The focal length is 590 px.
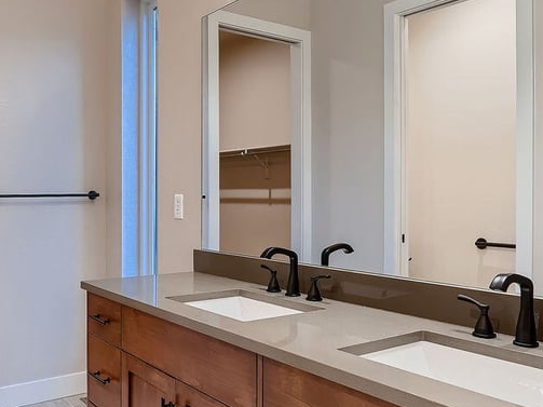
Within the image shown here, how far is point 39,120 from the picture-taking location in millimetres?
2965

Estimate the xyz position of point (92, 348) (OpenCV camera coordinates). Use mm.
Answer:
(-658, 526, 2092)

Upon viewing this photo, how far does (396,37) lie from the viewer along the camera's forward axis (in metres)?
1.71

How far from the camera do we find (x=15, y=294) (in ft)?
9.52

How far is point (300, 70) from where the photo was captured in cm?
203

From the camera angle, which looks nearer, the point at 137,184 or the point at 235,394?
the point at 235,394

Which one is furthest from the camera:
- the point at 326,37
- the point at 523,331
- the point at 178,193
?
the point at 178,193

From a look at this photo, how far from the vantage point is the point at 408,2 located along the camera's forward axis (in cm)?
168

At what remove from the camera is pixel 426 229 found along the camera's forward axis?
5.44 feet

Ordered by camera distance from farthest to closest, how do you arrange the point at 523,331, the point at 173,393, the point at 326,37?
the point at 326,37, the point at 173,393, the point at 523,331

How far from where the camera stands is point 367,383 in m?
1.08

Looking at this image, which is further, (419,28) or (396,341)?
(419,28)

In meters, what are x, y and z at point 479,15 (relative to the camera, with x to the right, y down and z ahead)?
(0.50, -0.47, 1.52)

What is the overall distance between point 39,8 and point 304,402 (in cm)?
259

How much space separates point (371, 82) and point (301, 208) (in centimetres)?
50

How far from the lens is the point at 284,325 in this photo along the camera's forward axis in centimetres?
148

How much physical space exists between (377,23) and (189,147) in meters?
1.08

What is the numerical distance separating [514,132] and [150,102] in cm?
203

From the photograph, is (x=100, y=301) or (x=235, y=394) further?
(x=100, y=301)

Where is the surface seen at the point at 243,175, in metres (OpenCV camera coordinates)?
(-0.12, -0.11, 2.28)

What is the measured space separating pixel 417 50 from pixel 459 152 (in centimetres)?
31

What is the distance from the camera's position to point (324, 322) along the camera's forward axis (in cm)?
153

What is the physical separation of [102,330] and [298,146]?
940 millimetres
